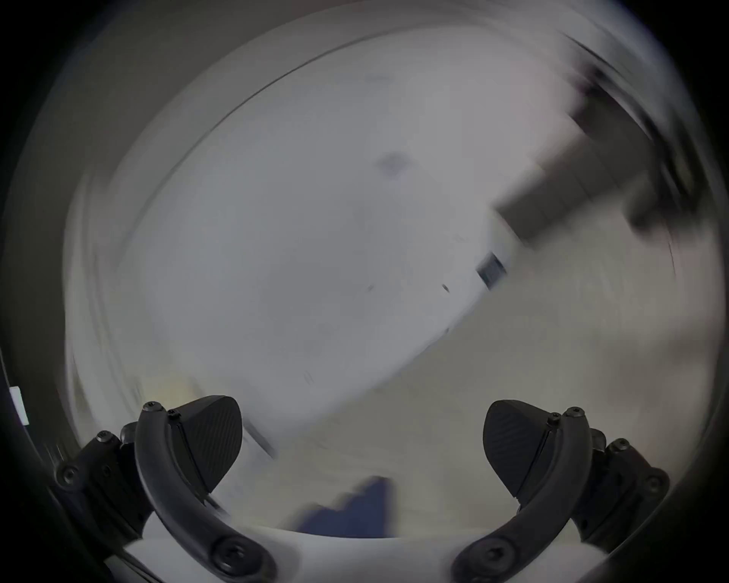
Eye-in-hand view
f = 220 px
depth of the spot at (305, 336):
1.23 meters
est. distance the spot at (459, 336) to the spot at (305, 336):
0.85 meters
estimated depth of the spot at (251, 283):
1.25 meters
